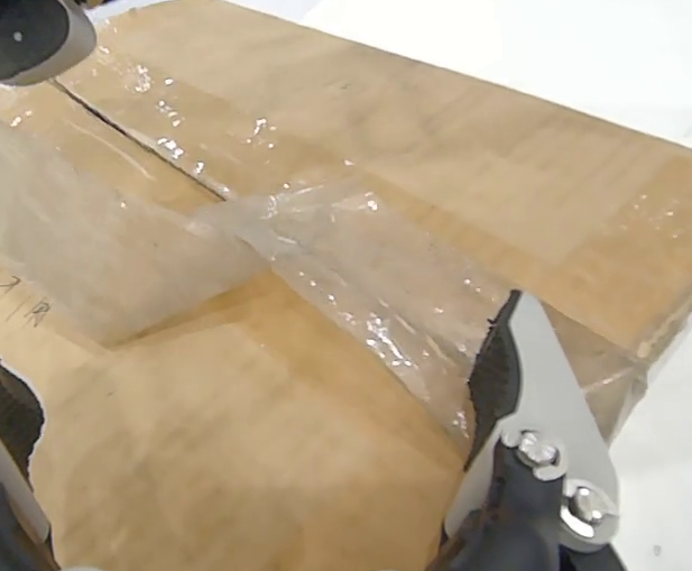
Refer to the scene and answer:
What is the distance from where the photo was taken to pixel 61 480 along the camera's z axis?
0.130 m

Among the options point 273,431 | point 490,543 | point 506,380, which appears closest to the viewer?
point 490,543

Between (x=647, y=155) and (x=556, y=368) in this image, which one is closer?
(x=556, y=368)

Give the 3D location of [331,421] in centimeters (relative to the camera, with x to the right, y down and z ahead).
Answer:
(-0.4, 3.3, 13.6)

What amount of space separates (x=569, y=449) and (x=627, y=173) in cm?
12.3

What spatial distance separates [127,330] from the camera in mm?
158

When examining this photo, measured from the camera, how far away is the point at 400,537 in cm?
11.8

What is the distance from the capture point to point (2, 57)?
16.5 cm

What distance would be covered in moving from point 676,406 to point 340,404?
0.248 meters

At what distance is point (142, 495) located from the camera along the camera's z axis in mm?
127

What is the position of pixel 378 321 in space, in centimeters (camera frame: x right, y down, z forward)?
(0.9, 1.0, 15.2)

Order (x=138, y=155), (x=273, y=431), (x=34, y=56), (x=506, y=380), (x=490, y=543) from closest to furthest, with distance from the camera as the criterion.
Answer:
(x=490, y=543), (x=506, y=380), (x=273, y=431), (x=34, y=56), (x=138, y=155)

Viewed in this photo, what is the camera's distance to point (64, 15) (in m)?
0.157

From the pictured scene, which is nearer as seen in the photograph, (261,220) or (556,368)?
(556,368)

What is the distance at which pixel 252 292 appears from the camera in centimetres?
16.3

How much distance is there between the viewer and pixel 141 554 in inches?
4.67

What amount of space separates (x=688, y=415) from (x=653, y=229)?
0.604ft

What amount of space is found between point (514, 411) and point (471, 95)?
157mm

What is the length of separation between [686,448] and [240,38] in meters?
0.305

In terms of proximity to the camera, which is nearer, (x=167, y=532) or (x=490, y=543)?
(x=490, y=543)

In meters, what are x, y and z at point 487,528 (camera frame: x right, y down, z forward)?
(0.019, 0.033, 0.078)

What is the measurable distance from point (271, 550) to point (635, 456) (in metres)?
0.241

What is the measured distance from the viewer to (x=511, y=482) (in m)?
0.085
